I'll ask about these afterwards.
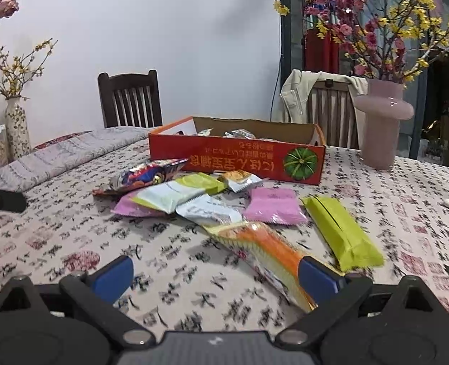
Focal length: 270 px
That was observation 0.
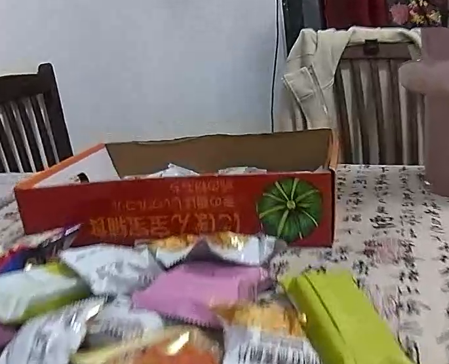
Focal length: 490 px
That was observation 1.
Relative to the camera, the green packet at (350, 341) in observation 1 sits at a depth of 0.24 m.
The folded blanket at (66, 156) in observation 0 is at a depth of 0.56 m.
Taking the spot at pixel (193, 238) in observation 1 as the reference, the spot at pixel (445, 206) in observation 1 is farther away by 0.09 m.
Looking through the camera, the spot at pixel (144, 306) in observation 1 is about 0.30 m away.
